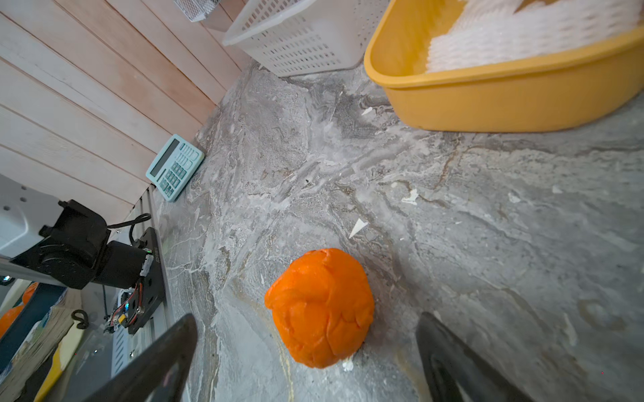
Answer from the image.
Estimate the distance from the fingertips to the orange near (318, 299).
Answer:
1.0 in
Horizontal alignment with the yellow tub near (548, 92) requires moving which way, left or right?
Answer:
right
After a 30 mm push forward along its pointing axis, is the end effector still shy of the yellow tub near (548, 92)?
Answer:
yes
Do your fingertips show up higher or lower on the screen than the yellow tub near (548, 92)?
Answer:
lower
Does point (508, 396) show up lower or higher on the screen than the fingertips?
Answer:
lower
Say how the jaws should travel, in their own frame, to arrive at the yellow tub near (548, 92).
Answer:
5.0 in to the right, then 3.2 in up, then 2.7 in forward
